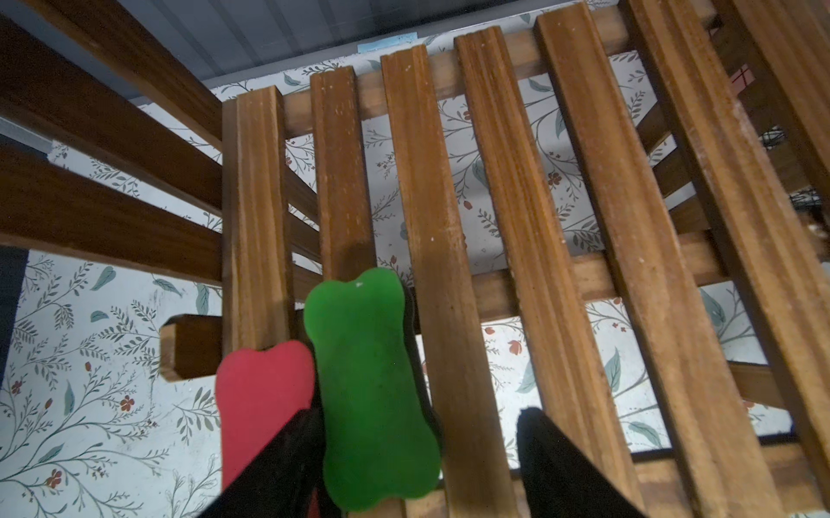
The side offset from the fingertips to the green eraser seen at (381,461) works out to 1.1 cm left.
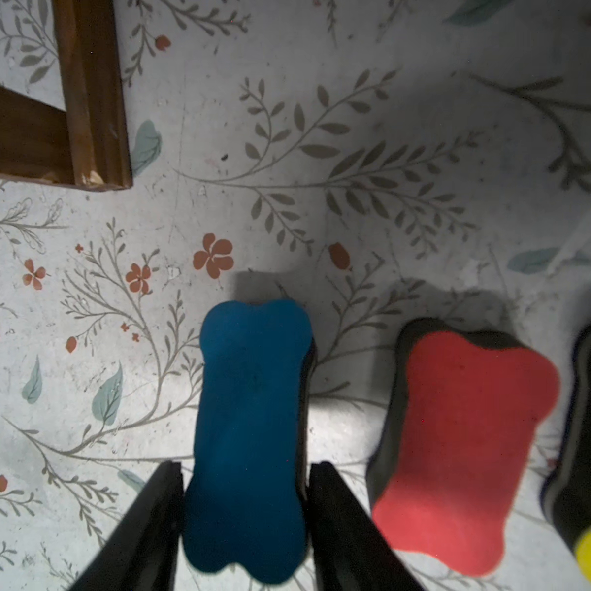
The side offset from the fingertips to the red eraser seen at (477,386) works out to 6.5 cm right.
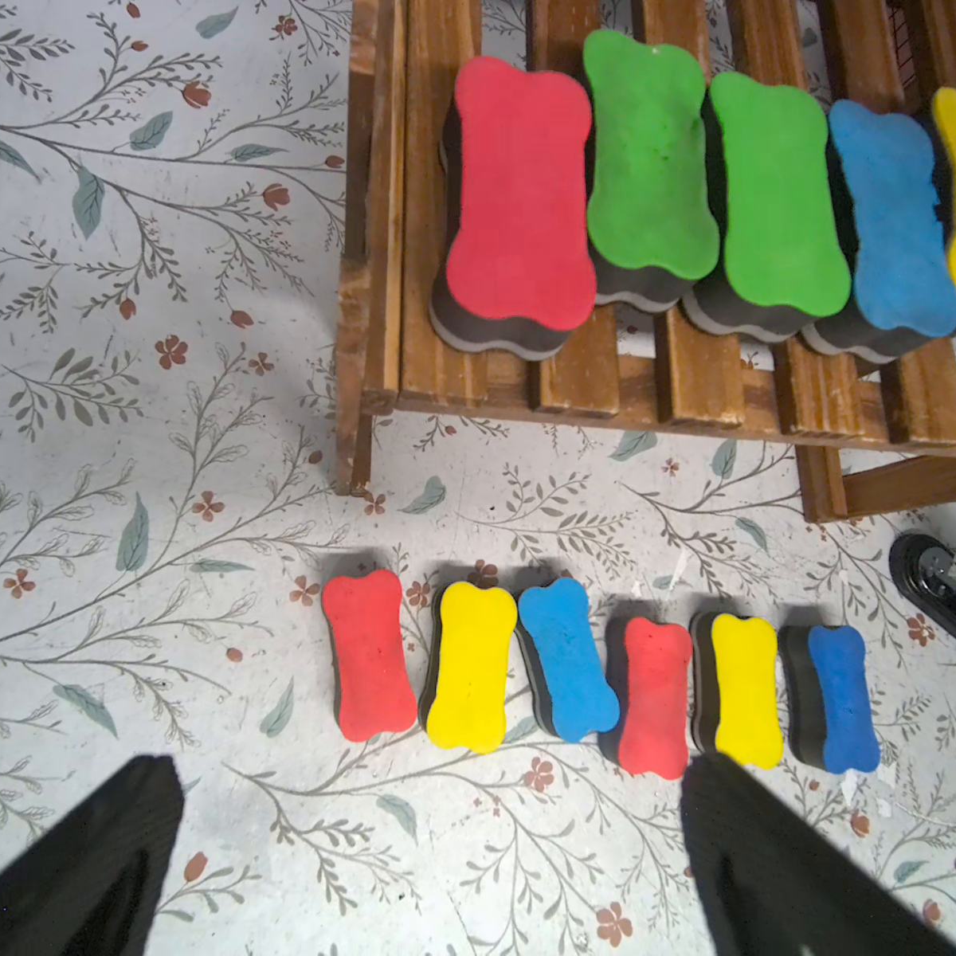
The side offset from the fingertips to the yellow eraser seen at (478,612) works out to 2.8 cm right.
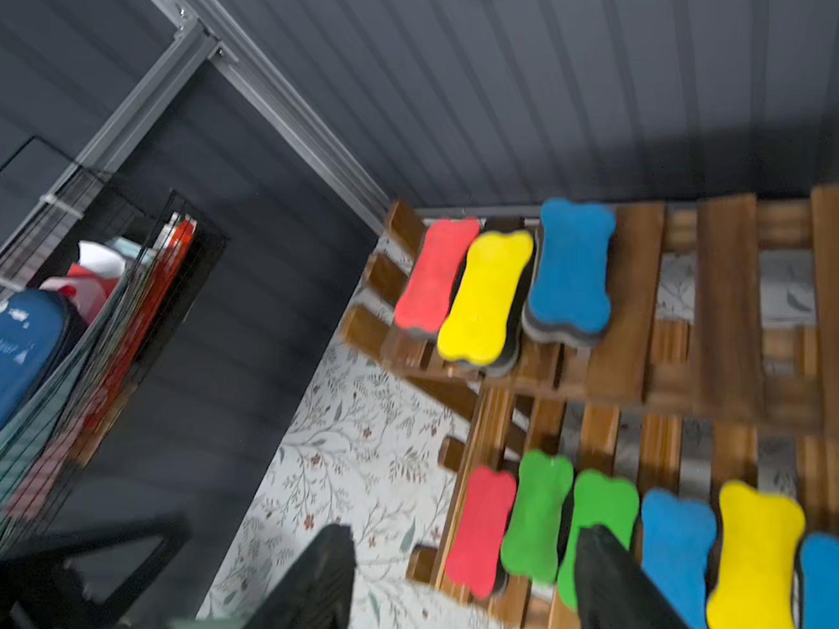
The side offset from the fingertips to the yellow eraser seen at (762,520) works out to 15.4 cm right.
